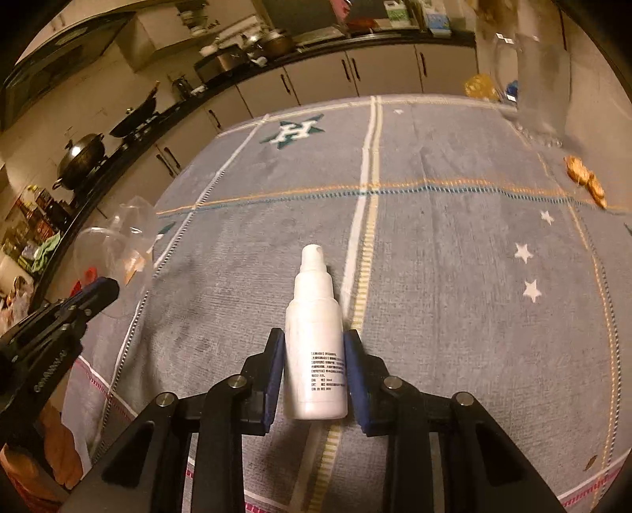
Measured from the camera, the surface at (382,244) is 0.161 meters away.
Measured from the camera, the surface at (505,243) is 0.129 meters away.
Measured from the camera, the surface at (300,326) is 0.110 meters away.
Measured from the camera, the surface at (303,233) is 0.190 meters away.
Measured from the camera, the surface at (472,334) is 0.109 meters away.
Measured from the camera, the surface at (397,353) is 0.119 meters away.
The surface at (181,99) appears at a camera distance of 1.236 meters.
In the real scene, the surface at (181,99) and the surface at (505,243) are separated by 1.982 meters, point to point.
